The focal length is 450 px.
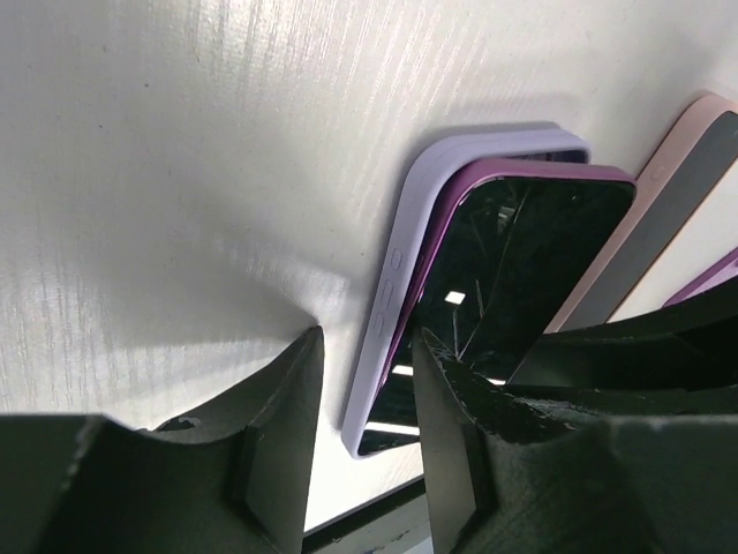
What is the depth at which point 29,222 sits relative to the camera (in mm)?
78

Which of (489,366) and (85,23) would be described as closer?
(85,23)

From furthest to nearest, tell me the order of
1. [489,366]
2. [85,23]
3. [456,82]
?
[489,366]
[456,82]
[85,23]

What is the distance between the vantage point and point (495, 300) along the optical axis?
147mm

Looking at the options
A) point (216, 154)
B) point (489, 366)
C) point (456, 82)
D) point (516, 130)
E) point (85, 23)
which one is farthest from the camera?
point (489, 366)

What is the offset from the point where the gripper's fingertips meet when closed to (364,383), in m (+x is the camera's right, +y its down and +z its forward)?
(-0.001, 0.020, 0.020)

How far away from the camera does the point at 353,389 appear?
0.18 meters

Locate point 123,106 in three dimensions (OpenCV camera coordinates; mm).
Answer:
(-42, -30, 75)

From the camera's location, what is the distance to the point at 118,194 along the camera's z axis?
0.08m

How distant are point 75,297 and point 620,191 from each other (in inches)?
5.41

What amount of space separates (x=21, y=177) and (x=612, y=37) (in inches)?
6.10

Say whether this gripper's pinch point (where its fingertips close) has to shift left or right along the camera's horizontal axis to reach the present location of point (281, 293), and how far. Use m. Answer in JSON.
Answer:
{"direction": "left", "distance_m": 0.023}

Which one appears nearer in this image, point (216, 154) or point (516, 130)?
point (216, 154)

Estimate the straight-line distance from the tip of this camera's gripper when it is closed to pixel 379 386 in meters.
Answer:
0.03

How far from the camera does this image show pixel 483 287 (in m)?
0.14

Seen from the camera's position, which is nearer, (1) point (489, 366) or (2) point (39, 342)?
(2) point (39, 342)

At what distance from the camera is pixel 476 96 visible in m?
0.12

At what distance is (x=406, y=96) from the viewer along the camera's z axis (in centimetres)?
10.6

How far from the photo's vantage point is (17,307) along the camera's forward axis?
3.42 inches

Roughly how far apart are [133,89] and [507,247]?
0.10 m

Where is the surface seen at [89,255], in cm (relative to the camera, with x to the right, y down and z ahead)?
(-5.6, -0.6, 8.8)

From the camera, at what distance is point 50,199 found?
0.08 meters

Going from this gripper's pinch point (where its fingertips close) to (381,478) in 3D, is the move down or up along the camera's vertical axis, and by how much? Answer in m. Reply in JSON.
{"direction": "down", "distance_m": 0.101}

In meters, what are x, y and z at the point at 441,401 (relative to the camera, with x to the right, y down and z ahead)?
(0.014, 0.024, 0.093)

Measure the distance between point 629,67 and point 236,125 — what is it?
0.14 m

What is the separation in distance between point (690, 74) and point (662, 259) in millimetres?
177

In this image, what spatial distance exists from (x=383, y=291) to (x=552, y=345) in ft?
0.30
